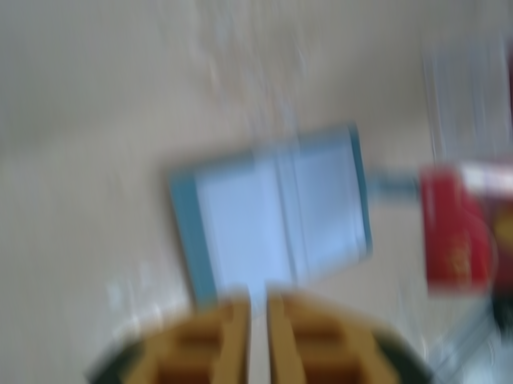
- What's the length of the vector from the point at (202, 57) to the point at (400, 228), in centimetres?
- 23.6 centimetres.
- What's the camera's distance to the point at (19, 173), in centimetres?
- 15.2 centimetres.
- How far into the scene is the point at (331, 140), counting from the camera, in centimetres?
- 23.6 centimetres.
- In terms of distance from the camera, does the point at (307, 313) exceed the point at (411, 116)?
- No.
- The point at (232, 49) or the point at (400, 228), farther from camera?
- The point at (400, 228).
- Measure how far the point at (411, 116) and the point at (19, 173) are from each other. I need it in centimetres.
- 30.2 centimetres.
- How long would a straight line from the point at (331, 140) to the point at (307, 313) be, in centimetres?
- 18.0 centimetres.
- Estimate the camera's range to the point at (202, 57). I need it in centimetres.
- 19.0 centimetres.
